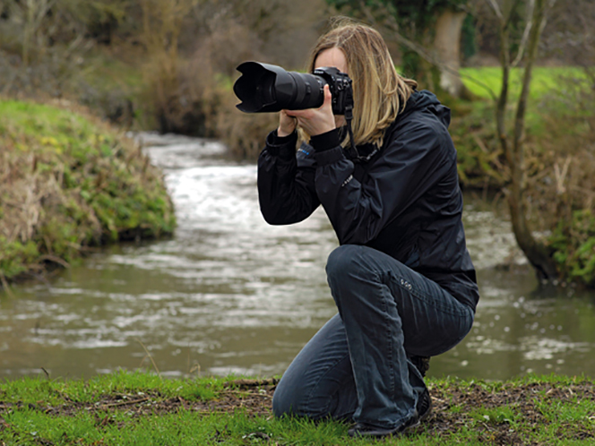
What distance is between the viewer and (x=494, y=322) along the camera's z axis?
15.4 metres

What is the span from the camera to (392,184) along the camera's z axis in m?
5.58

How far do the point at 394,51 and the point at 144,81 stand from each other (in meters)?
11.6

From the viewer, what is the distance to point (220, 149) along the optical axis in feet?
149

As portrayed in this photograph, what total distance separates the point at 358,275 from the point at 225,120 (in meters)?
38.7

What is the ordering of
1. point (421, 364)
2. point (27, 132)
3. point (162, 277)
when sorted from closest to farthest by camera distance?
point (421, 364) → point (162, 277) → point (27, 132)

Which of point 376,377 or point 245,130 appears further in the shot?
point 245,130

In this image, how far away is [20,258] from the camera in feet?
58.8

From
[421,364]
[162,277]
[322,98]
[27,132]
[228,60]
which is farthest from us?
[228,60]

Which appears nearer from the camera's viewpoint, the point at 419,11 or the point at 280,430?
the point at 280,430

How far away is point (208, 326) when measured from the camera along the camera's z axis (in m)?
14.7

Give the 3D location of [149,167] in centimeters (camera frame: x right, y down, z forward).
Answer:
(-256, -97, 2566)

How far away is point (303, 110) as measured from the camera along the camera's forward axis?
5.51 metres

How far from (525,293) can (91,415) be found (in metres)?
11.8

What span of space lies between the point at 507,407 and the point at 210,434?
1436 millimetres

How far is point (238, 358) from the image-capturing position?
1265 cm

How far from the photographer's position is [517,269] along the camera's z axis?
780 inches

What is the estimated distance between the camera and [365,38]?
5.99 m

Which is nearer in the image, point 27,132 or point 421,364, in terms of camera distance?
point 421,364

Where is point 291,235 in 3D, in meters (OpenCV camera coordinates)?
(-0.10, 0.21, 24.30)

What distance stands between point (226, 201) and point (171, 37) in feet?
96.4

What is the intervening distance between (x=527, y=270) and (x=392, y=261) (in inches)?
566

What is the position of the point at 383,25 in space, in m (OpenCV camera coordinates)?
(1.44, -3.29, 24.72)
